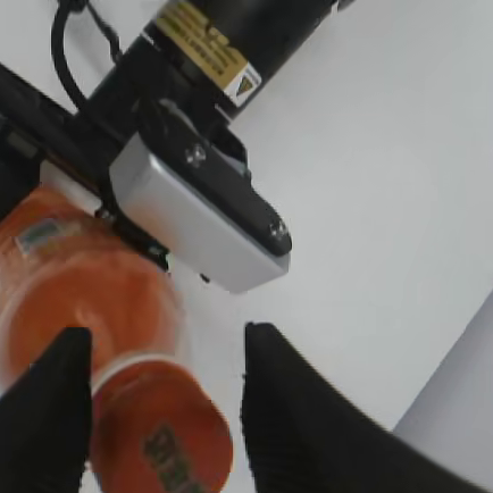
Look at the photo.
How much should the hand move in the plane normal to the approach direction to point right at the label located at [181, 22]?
0.6 cm to the right; 6.4 cm up
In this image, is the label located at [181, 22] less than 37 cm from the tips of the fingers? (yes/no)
yes
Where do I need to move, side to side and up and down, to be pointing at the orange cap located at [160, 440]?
0.3 cm to the left; 0.5 cm down
